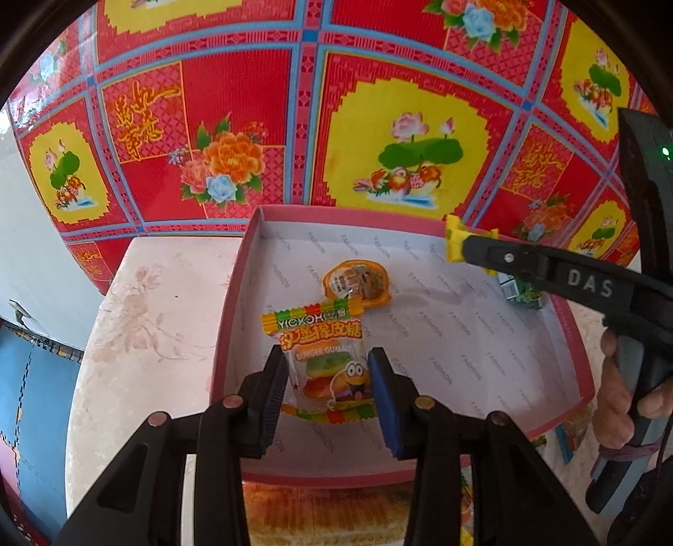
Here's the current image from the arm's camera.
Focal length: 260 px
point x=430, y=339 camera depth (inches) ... 6
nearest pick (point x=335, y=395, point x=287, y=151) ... point x=335, y=395
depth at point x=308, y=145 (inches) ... 6
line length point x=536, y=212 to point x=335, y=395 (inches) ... 9
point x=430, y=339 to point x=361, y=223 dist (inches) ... 4
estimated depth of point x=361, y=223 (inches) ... 8
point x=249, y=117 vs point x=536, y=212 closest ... point x=249, y=117
